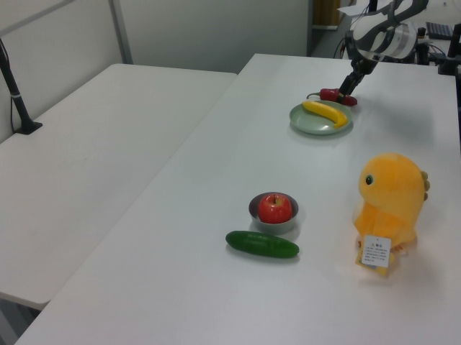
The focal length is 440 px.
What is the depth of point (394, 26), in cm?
113.2
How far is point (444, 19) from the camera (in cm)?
104.3
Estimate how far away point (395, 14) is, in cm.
111.0
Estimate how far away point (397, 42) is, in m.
1.21
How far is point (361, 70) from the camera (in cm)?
138.9
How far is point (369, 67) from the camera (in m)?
1.38
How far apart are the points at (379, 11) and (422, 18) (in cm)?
13.0
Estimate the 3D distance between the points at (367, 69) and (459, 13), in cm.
39.1
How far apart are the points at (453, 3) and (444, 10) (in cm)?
2.6
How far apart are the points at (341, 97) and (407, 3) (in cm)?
41.3
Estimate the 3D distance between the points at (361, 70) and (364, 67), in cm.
1.1
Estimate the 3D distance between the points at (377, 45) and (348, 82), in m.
0.20
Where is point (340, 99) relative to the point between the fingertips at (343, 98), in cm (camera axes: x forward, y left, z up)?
-4.5, 2.1, -1.2
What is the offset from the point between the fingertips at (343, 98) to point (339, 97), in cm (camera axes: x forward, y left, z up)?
-4.7, 2.4, -0.6
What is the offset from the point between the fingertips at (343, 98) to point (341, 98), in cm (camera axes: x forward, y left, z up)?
-5.1, 1.8, -0.9
